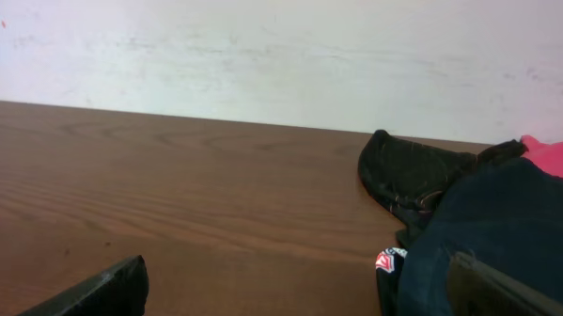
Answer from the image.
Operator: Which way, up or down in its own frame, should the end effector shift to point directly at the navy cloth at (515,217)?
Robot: down
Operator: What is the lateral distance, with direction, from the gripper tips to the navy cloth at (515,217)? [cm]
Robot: 26.3 cm to the right
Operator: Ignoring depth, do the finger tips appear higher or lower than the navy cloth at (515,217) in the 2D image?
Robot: lower
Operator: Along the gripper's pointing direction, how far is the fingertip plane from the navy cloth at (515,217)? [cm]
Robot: 23.4 cm
